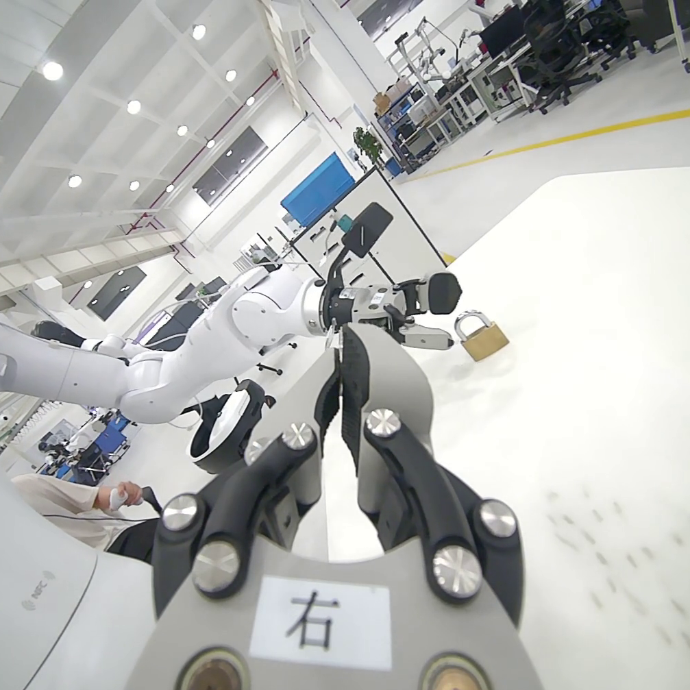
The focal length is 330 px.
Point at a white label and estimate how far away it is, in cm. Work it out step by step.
Pixel: (307, 621)
Endpoints: (255, 616), (390, 629)
Apparent size = √((390 − 255)² + (629 − 616)²) = 136 px
Real size ≈ 2.2 cm
Distance from the camera = focal length × real size ÷ apparent size = 330 × 2.2 ÷ 136 = 5.3 cm
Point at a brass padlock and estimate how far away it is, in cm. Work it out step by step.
Pixel: (486, 340)
Endpoints: (462, 344), (493, 322)
Apparent size = √((493 − 462)² + (344 − 322)²) = 38 px
Real size ≈ 4.3 cm
Distance from the camera = focal length × real size ÷ apparent size = 330 × 4.3 ÷ 38 = 37.3 cm
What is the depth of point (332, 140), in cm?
583.7
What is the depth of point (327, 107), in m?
5.69
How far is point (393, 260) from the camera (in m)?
2.31
